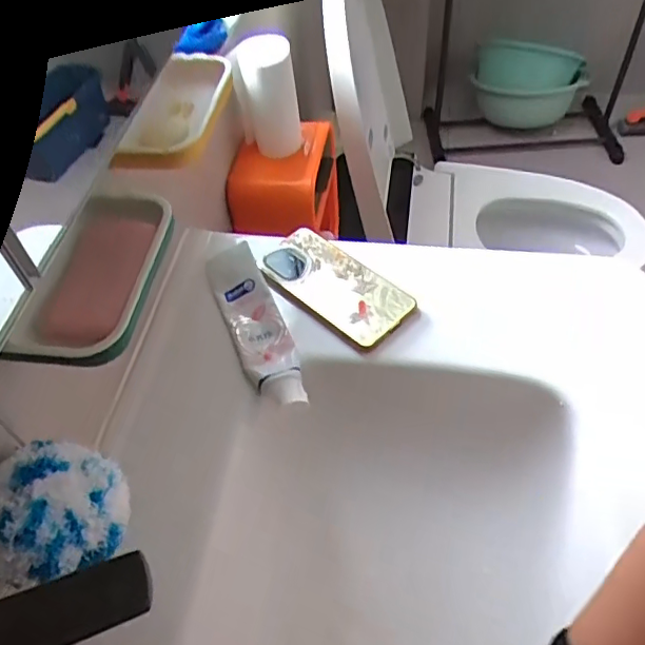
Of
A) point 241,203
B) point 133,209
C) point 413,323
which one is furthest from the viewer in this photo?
point 241,203

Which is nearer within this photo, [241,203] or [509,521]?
[509,521]

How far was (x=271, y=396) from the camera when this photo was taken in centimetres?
52.6

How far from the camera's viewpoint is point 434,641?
1.629 ft

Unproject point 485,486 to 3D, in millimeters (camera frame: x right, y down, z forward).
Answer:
(140, 141, 513)

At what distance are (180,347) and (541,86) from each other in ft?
5.682

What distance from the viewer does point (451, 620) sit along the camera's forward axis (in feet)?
1.639

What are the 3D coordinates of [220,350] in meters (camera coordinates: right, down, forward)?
(-0.094, 0.026, 0.548)

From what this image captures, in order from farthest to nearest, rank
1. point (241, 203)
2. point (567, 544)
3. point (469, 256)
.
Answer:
point (241, 203), point (469, 256), point (567, 544)

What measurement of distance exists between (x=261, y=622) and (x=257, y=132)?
567mm

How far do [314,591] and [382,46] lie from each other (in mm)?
953

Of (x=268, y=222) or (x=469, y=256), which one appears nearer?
(x=469, y=256)

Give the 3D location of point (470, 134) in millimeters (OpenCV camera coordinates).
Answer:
(519, -660, 2087)

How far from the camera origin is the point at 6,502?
343mm

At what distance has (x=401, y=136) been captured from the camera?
130.0cm

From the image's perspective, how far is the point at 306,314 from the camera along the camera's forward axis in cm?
56.8

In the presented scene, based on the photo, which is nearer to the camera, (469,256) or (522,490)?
(522,490)

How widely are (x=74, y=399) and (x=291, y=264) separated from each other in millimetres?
246

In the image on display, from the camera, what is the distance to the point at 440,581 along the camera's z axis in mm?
509

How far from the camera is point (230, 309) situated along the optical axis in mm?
580

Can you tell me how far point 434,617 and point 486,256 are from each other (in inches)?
13.79

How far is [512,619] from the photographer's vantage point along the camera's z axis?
490 mm

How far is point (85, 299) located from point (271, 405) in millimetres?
201
